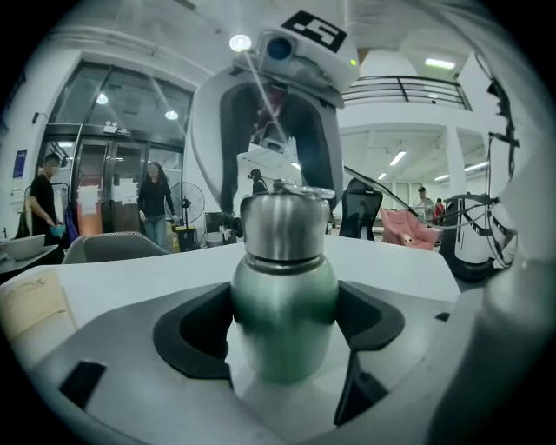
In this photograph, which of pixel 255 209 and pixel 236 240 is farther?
pixel 236 240

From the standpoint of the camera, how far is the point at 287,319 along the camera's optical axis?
0.065 m

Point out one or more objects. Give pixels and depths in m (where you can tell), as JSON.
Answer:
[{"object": "travel cup", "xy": [285, 304], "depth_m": 0.066}, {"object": "white table", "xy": [129, 269]}]

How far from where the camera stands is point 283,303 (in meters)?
0.066

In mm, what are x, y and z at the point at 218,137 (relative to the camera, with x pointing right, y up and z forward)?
(-29, 39, 52)

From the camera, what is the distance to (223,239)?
274.6 cm

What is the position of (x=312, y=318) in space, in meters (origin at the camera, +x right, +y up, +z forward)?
(0.019, -0.060, 0.068)

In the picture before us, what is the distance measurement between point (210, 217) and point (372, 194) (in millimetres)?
2898

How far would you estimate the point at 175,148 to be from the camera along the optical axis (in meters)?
2.524

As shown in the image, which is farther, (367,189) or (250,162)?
(250,162)

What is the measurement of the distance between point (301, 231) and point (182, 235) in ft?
9.906

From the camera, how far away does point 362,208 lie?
4.079 ft

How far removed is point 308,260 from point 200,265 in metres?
0.318

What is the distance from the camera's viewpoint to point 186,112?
243.2 cm

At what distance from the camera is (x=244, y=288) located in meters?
0.074

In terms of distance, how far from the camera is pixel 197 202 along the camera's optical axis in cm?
250.4

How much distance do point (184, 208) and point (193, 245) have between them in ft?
2.624
